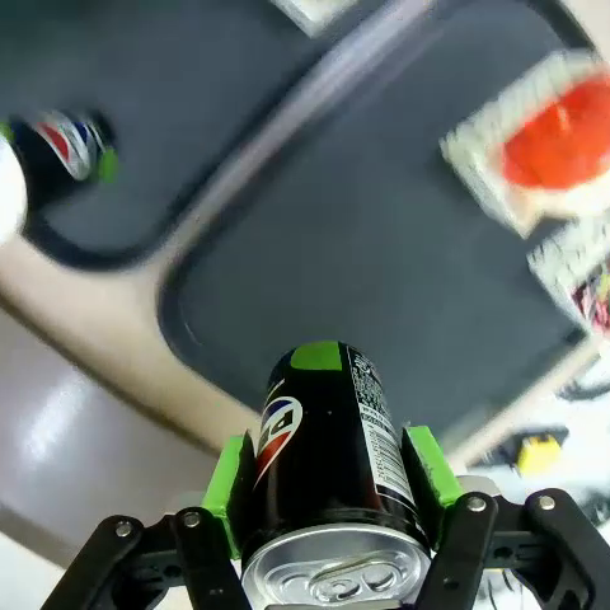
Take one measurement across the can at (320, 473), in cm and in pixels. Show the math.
Real size: about 4.1 cm
Edge pixels: (255, 477), (405, 469)
Size in the image = sqrt((405 - 255)^2 + (477 - 469)^2) = 150 px
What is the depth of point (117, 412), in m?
0.322
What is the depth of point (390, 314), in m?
0.309
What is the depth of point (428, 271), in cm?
29.6
